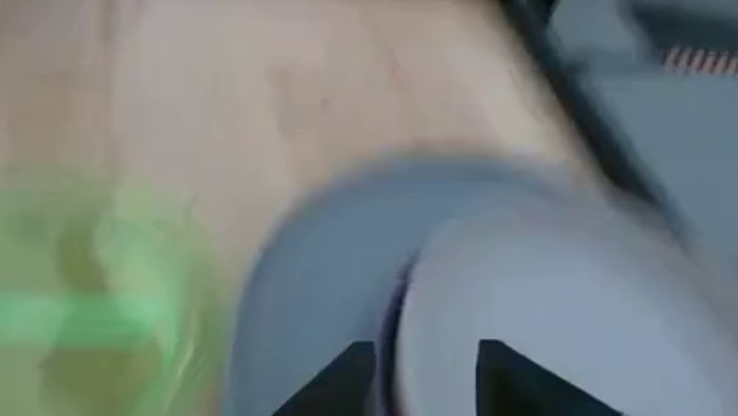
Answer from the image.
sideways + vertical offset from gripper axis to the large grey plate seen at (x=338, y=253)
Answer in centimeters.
left 2.3cm; down 4.4cm
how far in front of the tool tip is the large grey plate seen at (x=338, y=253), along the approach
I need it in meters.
0.181m
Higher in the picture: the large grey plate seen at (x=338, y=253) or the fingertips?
the large grey plate seen at (x=338, y=253)
